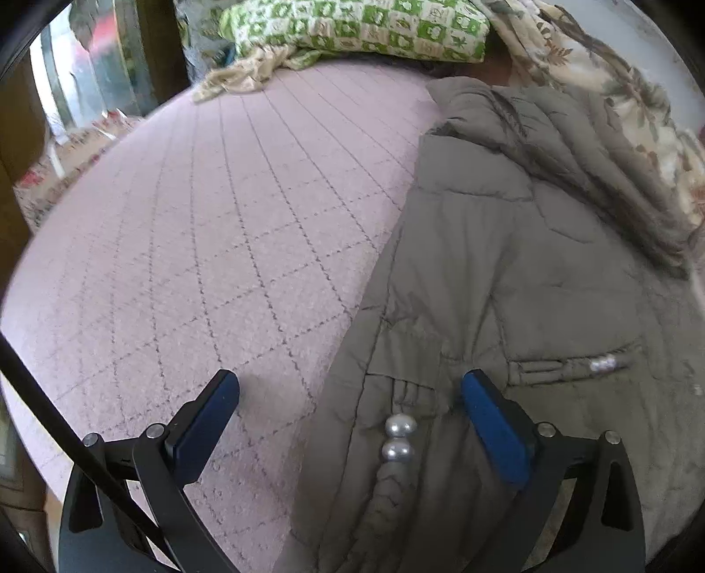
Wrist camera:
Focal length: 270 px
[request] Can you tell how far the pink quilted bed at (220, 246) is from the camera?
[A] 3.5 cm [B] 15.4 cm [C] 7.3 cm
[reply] B
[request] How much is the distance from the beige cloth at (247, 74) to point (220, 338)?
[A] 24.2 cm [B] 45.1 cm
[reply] B
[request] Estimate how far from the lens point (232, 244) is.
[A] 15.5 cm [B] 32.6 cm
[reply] A
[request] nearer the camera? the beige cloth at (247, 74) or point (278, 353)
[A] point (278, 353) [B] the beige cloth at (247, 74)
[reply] A
